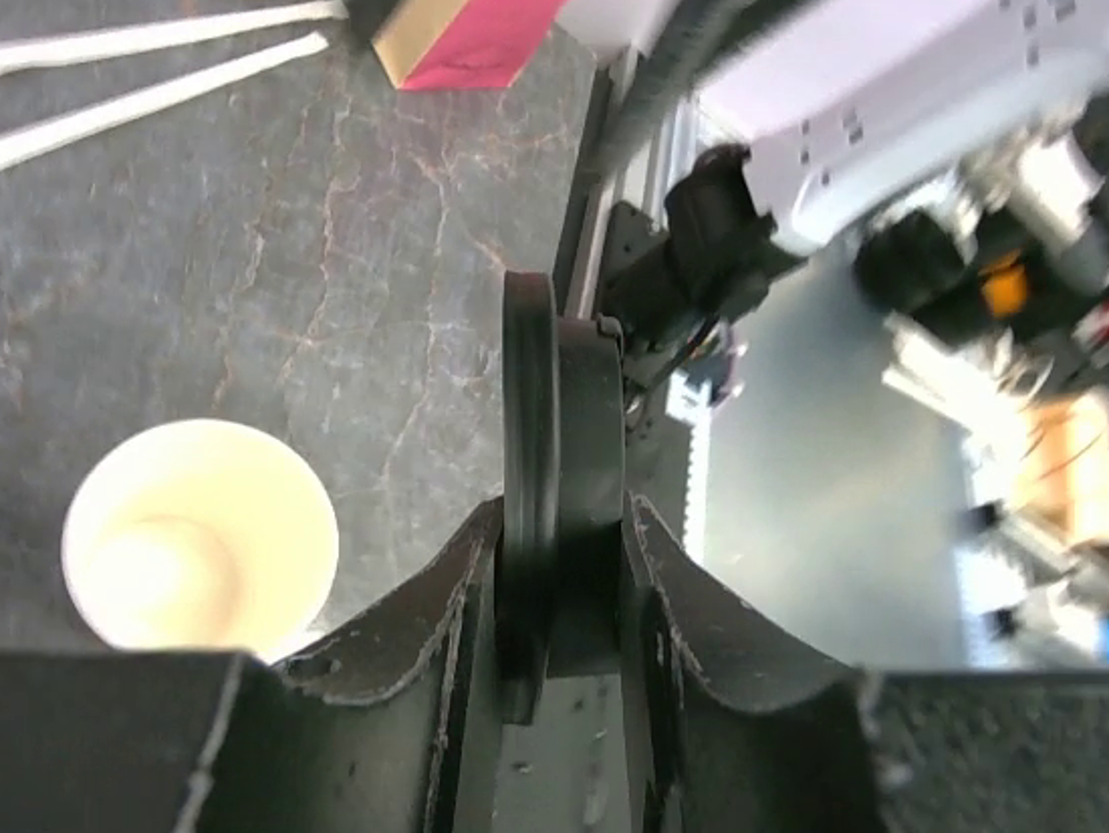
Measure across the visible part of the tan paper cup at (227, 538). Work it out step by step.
Real size ≈ 8.8 cm
Opposite edges: (65, 527), (337, 546)
Size in the image = √((337 - 65)² + (546 - 527)²) = 273 px
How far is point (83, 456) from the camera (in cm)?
33.9
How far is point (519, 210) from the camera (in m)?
0.567
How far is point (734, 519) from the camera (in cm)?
58.1
